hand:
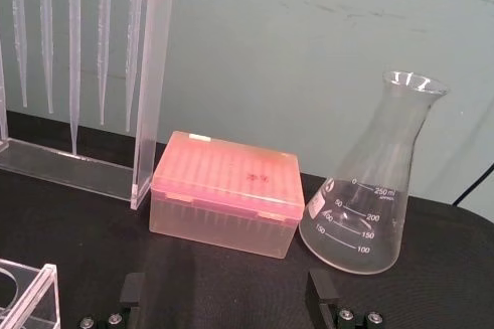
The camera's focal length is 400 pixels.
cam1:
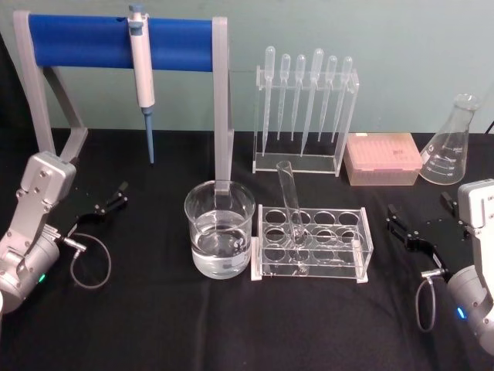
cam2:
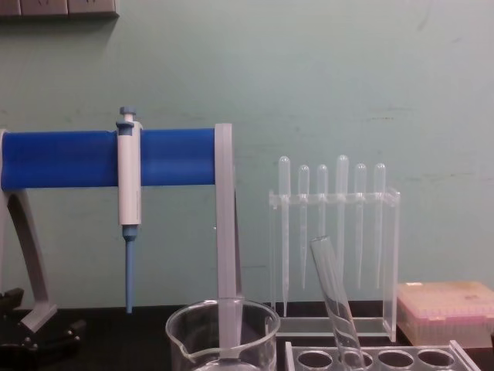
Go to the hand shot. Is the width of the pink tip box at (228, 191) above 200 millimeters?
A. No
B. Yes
A. No
